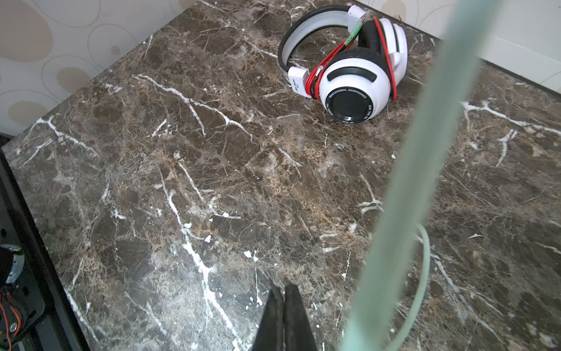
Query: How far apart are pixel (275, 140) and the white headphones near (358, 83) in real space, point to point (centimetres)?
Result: 14.6 cm
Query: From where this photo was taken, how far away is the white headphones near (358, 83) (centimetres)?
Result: 26.2 cm
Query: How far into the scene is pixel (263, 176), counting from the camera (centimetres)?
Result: 32.8 cm
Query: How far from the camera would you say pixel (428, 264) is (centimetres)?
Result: 25.7 cm
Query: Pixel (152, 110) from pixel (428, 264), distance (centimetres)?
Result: 50.5 cm
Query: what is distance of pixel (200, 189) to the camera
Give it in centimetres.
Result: 33.4 cm
